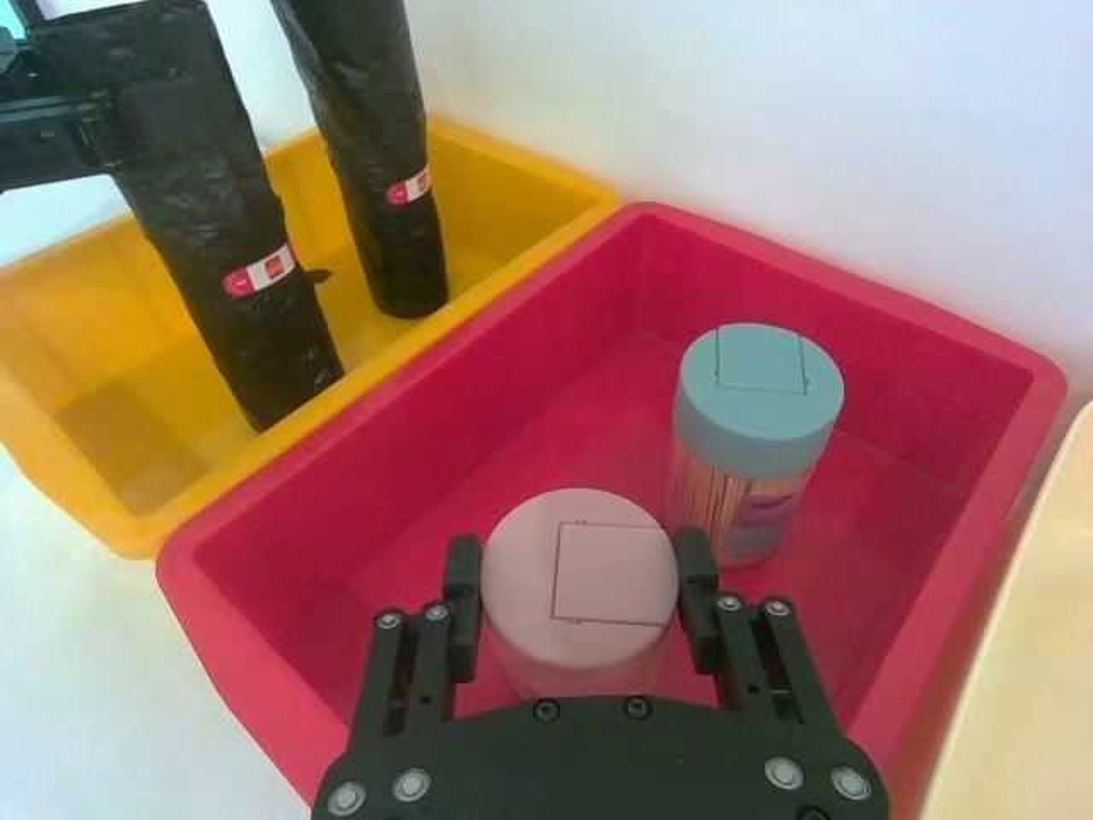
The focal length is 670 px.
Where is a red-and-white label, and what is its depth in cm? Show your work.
Location: (267, 272)
Opposite edges: (227, 290), (293, 257)
Apparent span = √((293 − 227)² + (290 − 257)²) = 74 px
Actual span ≈ 2.6 cm
Distance from the camera = focal length × actual span / apparent span = 670 × 2.6 / 74 = 23.5 cm
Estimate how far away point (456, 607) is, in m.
0.148
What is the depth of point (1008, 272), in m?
0.238
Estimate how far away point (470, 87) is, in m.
0.347
